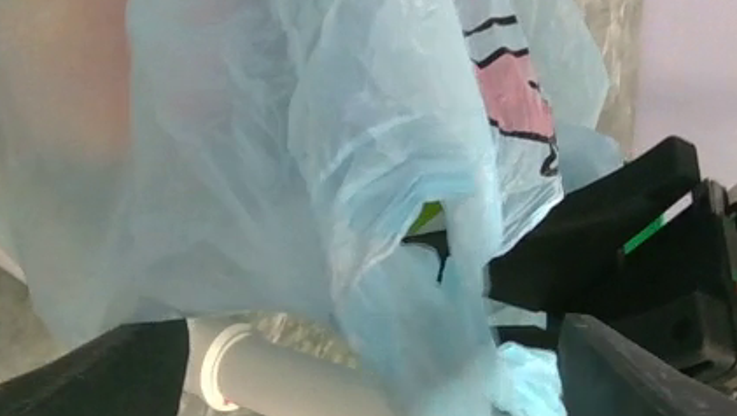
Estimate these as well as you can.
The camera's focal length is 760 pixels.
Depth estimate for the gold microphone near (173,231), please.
gold microphone not found
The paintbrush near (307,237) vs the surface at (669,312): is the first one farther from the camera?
not in the image
